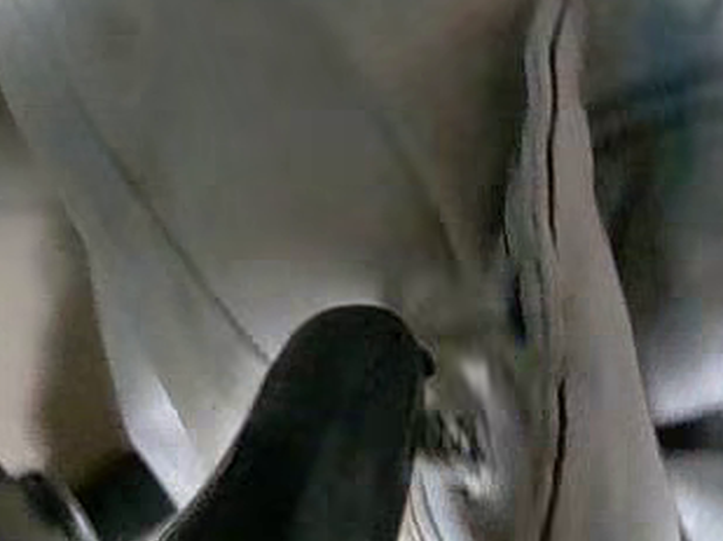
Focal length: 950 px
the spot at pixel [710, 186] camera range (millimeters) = 113
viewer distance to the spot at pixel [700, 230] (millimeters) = 112
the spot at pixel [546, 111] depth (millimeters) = 109
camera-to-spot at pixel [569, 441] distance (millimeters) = 99
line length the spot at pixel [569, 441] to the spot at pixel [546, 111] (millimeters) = 38
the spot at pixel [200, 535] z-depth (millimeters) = 67
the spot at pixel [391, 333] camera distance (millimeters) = 94
